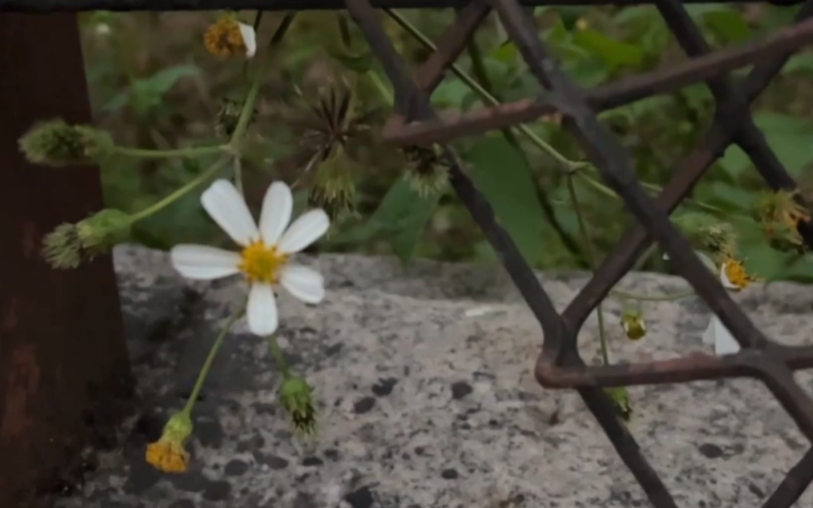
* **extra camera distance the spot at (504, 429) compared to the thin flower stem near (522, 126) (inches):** 3.3
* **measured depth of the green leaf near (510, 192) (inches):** 16.8
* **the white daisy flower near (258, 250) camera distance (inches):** 13.4
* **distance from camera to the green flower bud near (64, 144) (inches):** 13.1
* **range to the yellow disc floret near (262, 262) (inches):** 13.4
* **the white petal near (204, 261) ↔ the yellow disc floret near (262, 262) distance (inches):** 0.5
